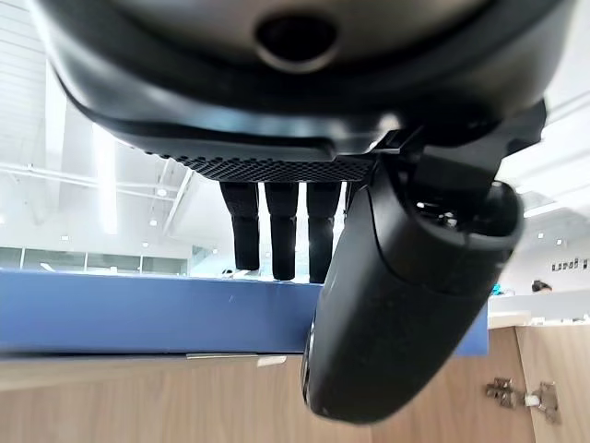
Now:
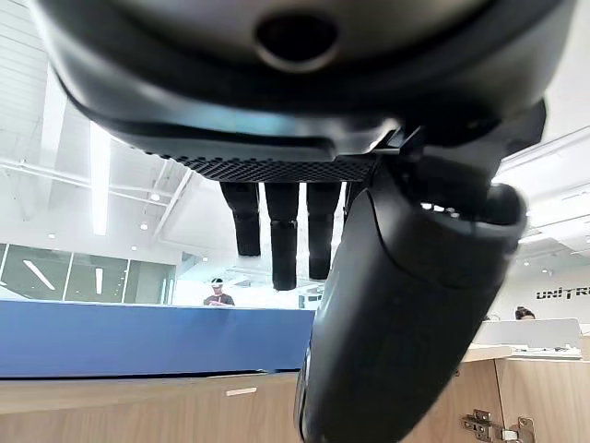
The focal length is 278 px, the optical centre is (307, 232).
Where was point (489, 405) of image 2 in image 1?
[511, 372]
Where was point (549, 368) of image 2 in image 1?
[572, 333]
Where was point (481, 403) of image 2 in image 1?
[502, 371]
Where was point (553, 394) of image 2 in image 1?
[576, 358]
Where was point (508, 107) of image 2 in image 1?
on the gripper
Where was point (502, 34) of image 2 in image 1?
on the gripper
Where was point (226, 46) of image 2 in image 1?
on the gripper
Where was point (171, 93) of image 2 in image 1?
on the gripper
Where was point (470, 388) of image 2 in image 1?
[490, 357]
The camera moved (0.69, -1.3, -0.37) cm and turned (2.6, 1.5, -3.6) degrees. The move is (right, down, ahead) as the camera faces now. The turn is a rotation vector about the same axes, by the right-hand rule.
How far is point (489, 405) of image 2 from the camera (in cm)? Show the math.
Match in image 1: (511, 372)
Lens distortion: small
With the camera's turn undone = (511, 372) rotated by (-2.6, -1.5, 3.6) degrees = (495, 398)
Disparity in y = 398 - 405 = -7 px, too small to triangulate
Estimated depth: about 47.3 cm
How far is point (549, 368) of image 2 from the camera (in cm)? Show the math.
Match in image 1: (572, 333)
Lens distortion: small
With the camera's turn undone = (572, 333) rotated by (-2.6, -1.5, 3.6) degrees = (556, 361)
Disparity in x = 556 - 549 = 7 px, too small to triangulate
Estimated depth: about 42.4 cm
